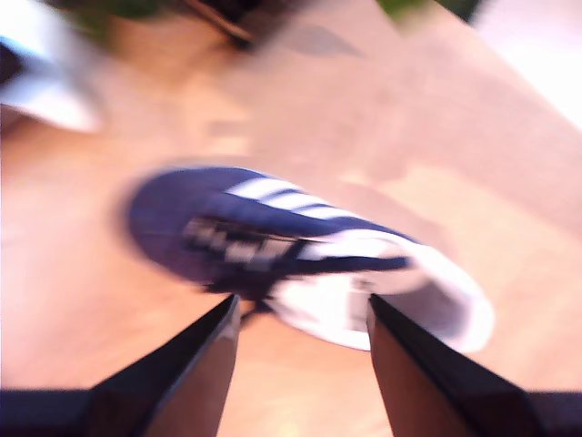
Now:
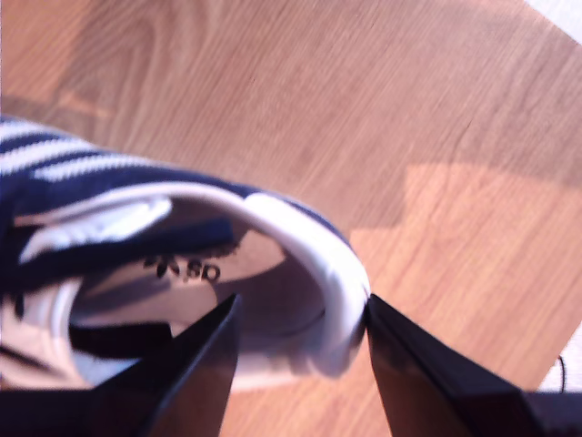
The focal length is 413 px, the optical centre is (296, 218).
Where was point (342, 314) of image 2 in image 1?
[477, 317]
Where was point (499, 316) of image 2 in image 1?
[553, 353]
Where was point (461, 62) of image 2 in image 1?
[544, 175]
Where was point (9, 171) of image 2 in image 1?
[287, 210]
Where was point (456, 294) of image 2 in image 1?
[524, 333]
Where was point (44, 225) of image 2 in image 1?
[313, 243]
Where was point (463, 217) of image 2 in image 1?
[534, 279]
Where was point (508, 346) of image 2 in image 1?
[557, 376]
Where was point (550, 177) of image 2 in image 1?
out of view
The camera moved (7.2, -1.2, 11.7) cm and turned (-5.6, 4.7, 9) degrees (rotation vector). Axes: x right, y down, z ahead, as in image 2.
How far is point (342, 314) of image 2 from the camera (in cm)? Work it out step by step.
Match in image 1: (477, 317)
Lens distortion: small
Without the rotation = (477, 317) rotated by (5.6, -4.7, -9) degrees = (445, 247)
Shift in x = 445 - 342 = 103 px
Pixels from centre = 445 - 296 = 149 px
Depth = (focal length * move right - pixels from centre * move ahead) / shift = (413 * 7.2 - 149 * 11.7) / 103 = (2973.6 - 1743.3) / 103 = 1230.3 / 103 = 11.9 cm
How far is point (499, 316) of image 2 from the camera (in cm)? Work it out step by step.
Match in image 1: (553, 353)
Lens distortion: small
Without the rotation = (553, 353) rotated by (5.6, -4.7, -9) degrees = (517, 269)
Shift in y = 269 - 316 = -47 px
Pixels from centre = 269 - 218 = 51 px
Depth = (focal length * move down - pixels from centre * move ahead) / shift = (413 * (-1.2) - 51 * 11.7) / (-47) = (-495.6 - 596.7) / (-47) = -1092.3 / (-47) = 23.2 cm
